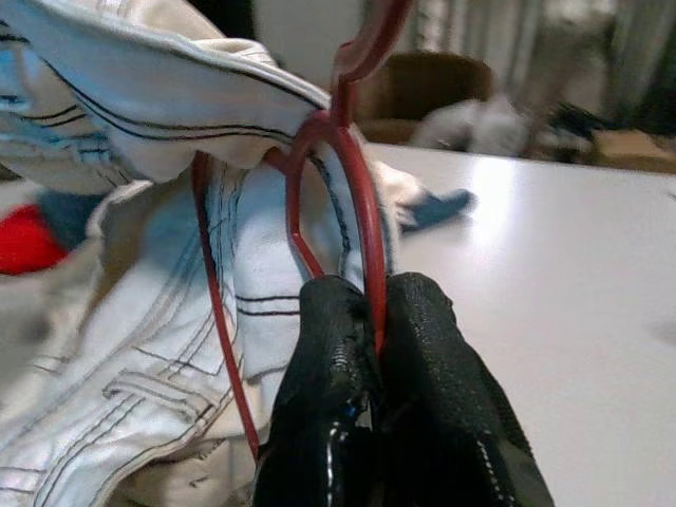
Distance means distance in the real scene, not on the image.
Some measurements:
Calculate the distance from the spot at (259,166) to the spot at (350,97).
7.6 centimeters
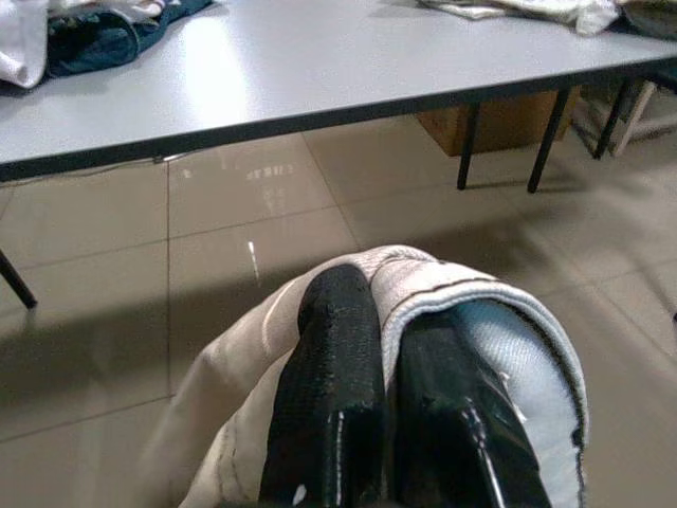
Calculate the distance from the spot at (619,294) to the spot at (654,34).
79.8 centimeters
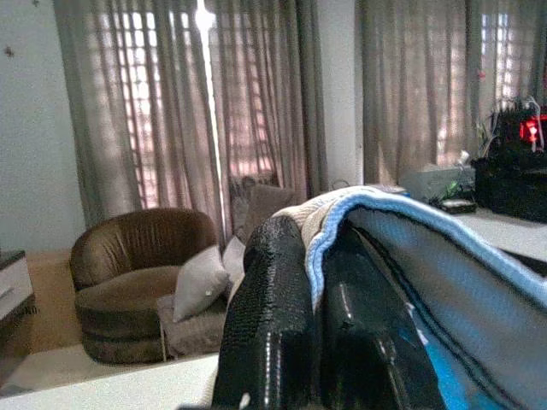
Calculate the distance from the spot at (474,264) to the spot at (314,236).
3.6 centimeters
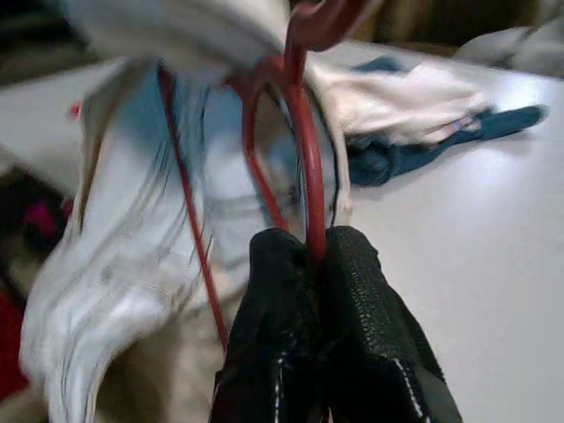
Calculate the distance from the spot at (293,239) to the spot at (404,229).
24.3 centimeters
